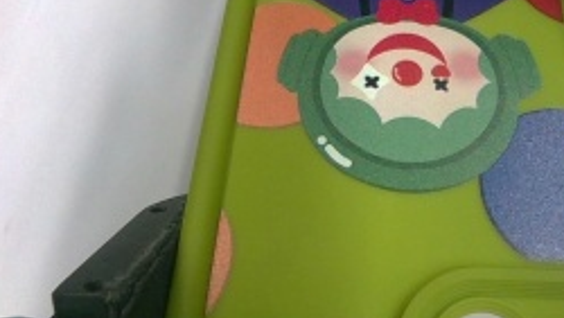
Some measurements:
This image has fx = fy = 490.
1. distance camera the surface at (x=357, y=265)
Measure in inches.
Close to 2.8 in.
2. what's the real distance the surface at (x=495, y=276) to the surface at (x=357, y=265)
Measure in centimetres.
It's about 2.0 cm.
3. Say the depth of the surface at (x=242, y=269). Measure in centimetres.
Its depth is about 7.4 cm.
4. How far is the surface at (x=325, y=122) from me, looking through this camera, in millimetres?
Approximately 83 mm.
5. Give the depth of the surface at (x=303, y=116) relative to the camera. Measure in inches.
3.3 in, roughly.
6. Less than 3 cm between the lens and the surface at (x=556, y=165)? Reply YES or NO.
NO.
